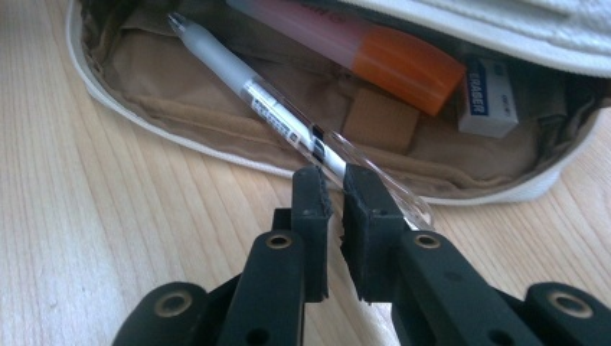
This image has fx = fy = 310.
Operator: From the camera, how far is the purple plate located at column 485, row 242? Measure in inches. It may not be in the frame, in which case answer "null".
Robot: null
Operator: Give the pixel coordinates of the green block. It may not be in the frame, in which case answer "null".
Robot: null
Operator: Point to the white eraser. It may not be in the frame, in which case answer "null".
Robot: column 486, row 98
